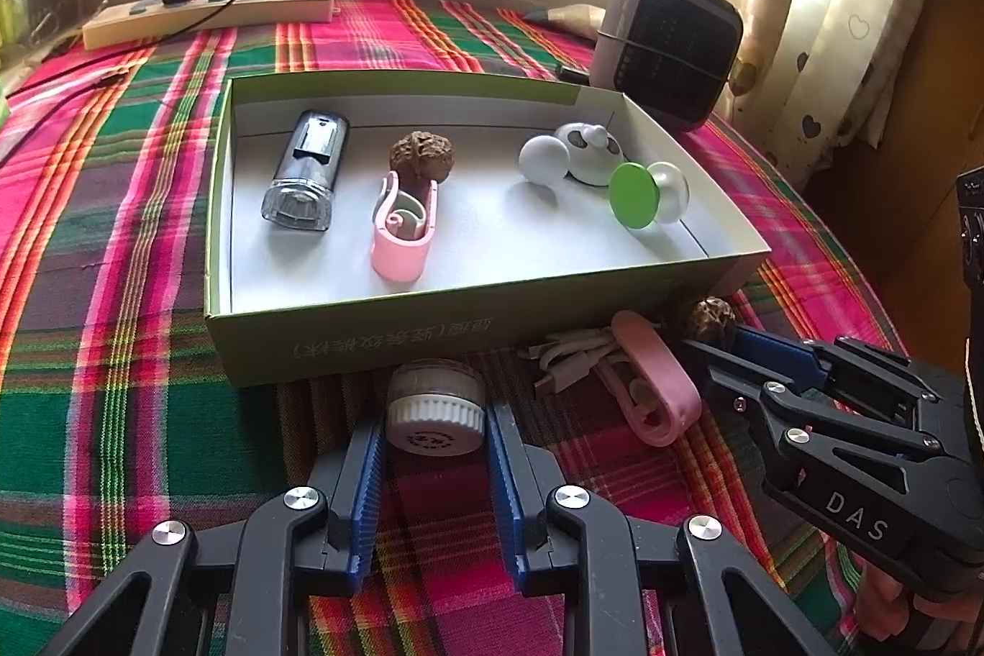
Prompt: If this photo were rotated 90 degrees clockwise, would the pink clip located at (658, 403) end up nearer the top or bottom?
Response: Bottom

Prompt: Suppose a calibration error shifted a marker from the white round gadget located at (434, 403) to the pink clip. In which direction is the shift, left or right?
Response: Right

